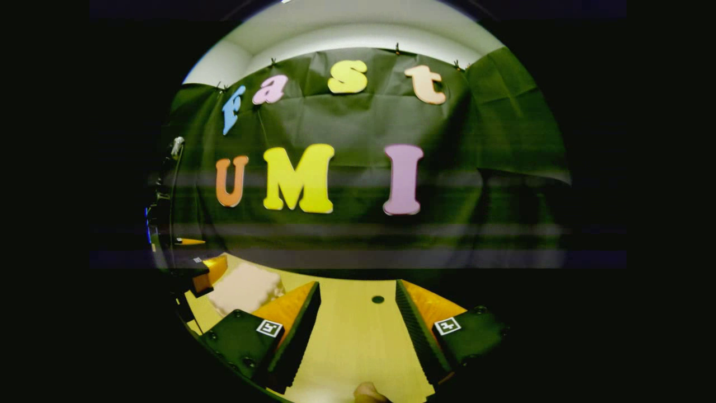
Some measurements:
Relative to the camera, the table at pixel x=347, y=346 sits at a depth of 439mm.
The range from the camera to the spot at x=374, y=340 is 471mm.
Of the spot at x=376, y=149 and the spot at x=399, y=272, the one in front from the camera's view is the spot at x=376, y=149.
The distance separating the spot at x=374, y=340 and the table at pixel x=347, y=346 is roughly 94mm.
